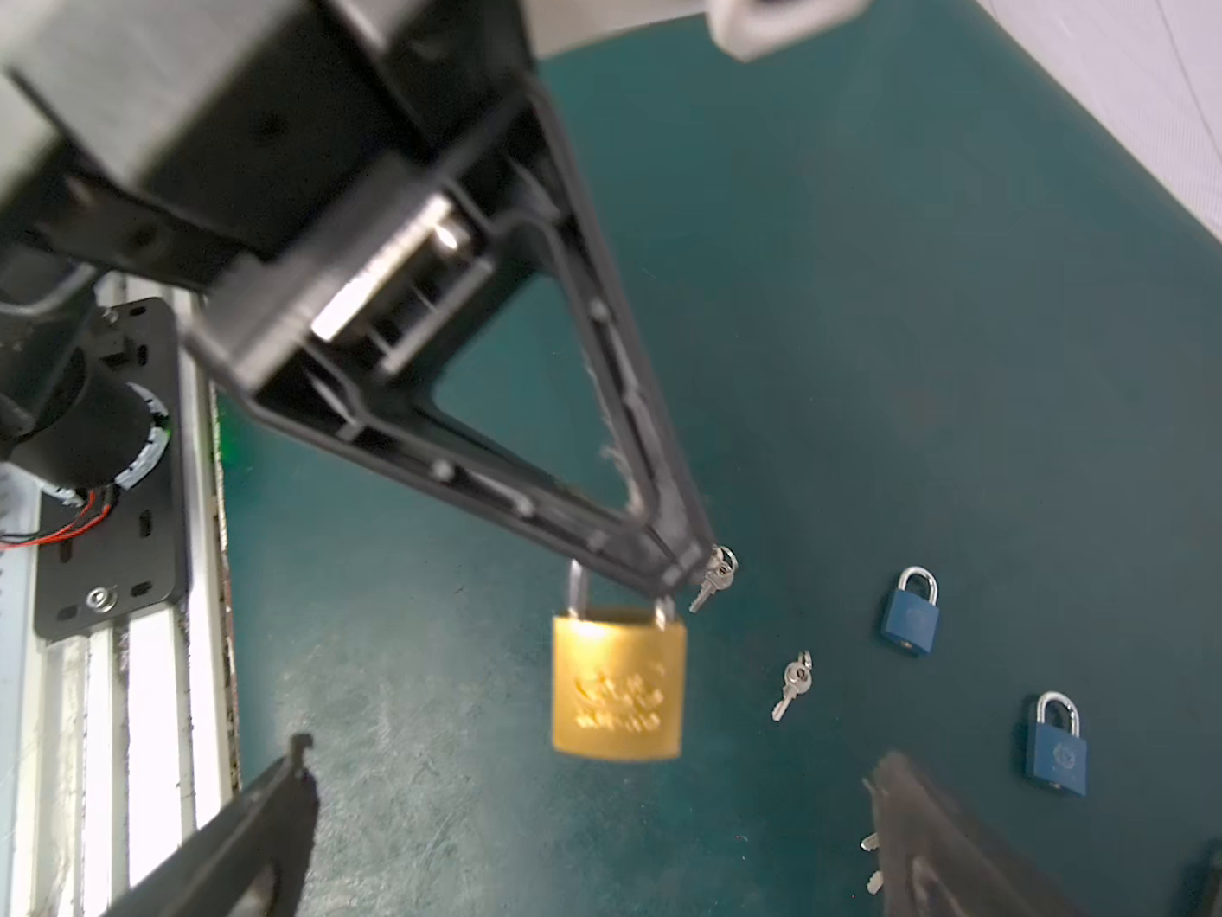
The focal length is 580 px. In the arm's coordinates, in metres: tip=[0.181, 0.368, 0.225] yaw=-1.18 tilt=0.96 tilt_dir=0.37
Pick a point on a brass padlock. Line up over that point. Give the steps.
Brass padlock: pixel (618, 687)
Where the gripper would land: (578, 790)
Offset right in the image: about 0.006 m
Offset up in the image: about 0.016 m
Image right, in the arm's axes = (cos(yaw), sin(yaw)) = (cos(-1.18), sin(-1.18)) = (0.381, -0.925)
Image up, in the arm's axes = (-sin(yaw), cos(yaw)) = (0.925, 0.381)
Move = offset right * image right + offset up * image up = 0.006 * (0.381, -0.925) + 0.016 * (0.925, 0.381) = (0.017, 0.001) m
Target = tip + move = (0.181, 0.368) + (0.017, 0.001) = (0.198, 0.369) m
Length of the move = sqrt(0.017^2 + 0.001^2) = 0.017 m
Lined up before the move (within 0.02 m)? 0.017 < 0.02, so yes
